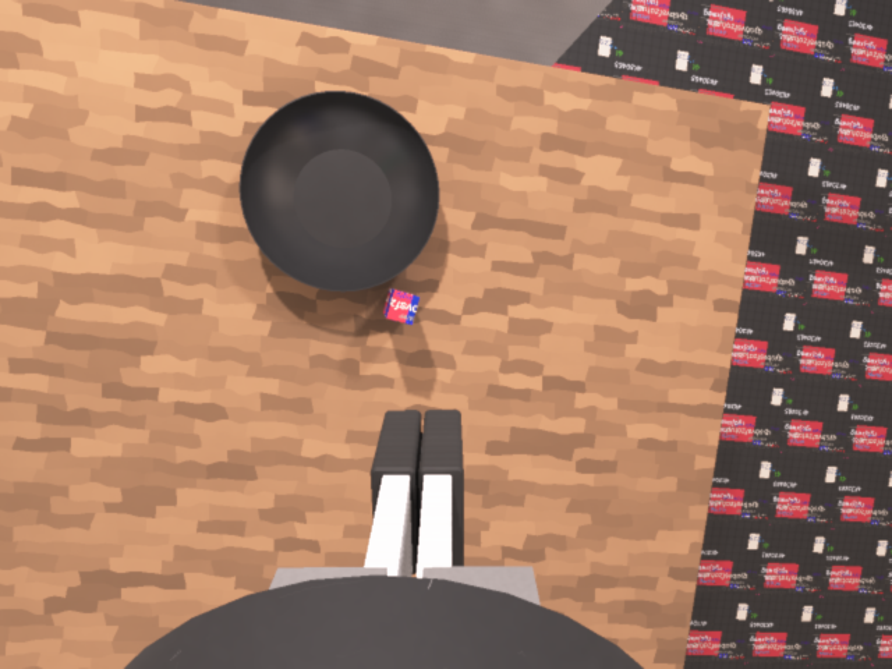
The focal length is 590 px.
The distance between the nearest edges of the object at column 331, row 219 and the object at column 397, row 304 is 0.7cm.
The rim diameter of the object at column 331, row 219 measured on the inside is 14.6cm.
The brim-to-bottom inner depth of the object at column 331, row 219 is 3.7cm.
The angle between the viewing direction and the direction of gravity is 10°.
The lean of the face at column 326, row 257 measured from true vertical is 52°.
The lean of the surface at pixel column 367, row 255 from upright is 52°.
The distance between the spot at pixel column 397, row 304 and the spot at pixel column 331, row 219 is 10.7cm.
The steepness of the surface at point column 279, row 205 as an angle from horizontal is 38°.
